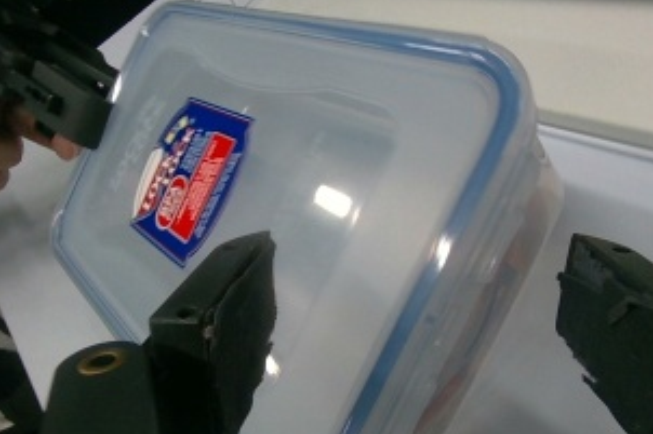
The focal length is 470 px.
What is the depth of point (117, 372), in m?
0.07
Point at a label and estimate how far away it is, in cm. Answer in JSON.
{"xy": [197, 152], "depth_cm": 17.5}
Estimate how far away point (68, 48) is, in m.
0.26
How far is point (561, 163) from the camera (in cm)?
20.4
